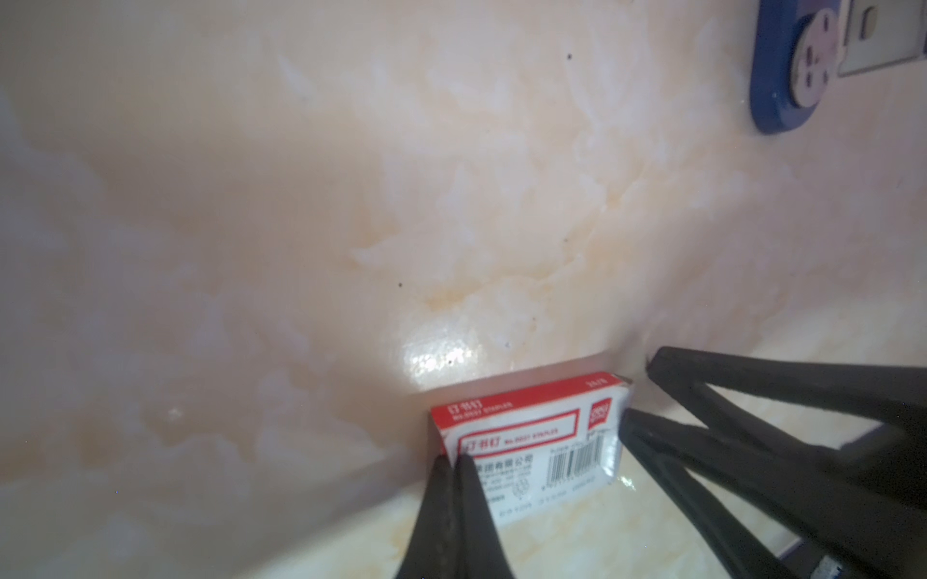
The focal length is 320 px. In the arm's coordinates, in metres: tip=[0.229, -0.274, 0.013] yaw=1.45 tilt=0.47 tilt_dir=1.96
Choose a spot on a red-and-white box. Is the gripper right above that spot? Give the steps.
Red-and-white box: at (539, 435)
Spot straight below the gripper: (439, 457)
Error right in the image ≈ 0.030 m
Error up in the image ≈ 0.006 m
Image right, in the arm's axes = (cos(yaw), sin(yaw)) = (cos(1.45), sin(1.45)) = (0.121, 0.993)
Image up, in the arm's axes = (-sin(yaw), cos(yaw)) = (-0.993, 0.121)
Move = error right × image right + error up × image up = 0.030 × (0.121, 0.993) + 0.006 × (-0.993, 0.121) = (-0.002, 0.031) m
New position = tip + move = (0.229, -0.274) + (-0.002, 0.031) = (0.227, -0.243) m
Distance to move = √((-0.002)² + 0.031²) = 0.031 m
Lined up (within 0.02 m)? 0.031 ≥ 0.02, so no
